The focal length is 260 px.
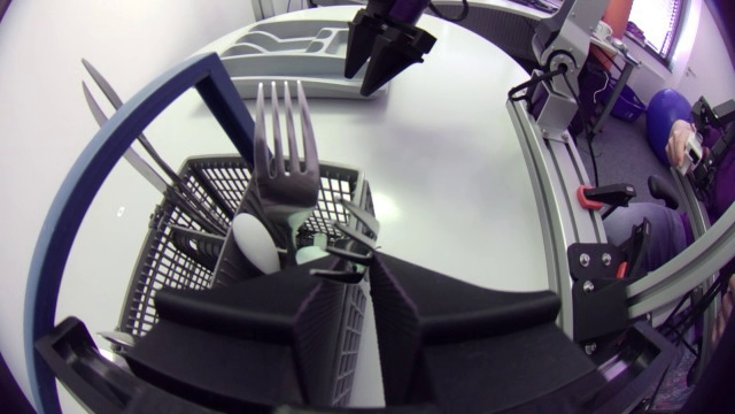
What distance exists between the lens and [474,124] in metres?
0.353

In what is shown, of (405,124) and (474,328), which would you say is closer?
(474,328)

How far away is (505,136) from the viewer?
0.338 m

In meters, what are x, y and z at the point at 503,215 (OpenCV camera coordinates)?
(0.170, 0.032, 0.267)

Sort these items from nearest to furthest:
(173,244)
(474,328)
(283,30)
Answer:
(474,328), (173,244), (283,30)

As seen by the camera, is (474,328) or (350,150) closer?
(474,328)

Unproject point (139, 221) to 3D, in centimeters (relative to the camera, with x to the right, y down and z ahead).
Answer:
(-32.6, 5.1, 28.7)

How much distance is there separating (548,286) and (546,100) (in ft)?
0.776

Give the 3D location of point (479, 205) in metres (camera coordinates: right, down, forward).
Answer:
(0.141, 0.020, 0.276)

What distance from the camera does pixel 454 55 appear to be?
0.482 metres

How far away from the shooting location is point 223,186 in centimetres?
20.6

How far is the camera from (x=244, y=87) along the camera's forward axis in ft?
1.279

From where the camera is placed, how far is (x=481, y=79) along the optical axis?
0.426 m

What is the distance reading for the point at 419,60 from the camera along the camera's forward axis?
24.6 cm

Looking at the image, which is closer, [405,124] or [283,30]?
[405,124]

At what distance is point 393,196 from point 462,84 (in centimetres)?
27.4

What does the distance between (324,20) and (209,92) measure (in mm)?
529

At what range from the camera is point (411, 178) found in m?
0.303

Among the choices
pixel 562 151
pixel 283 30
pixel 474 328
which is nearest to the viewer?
pixel 474 328

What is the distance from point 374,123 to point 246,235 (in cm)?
26.6

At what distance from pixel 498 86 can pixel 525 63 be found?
201.0 cm

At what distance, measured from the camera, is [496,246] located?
246mm

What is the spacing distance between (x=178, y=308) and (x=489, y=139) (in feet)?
1.261
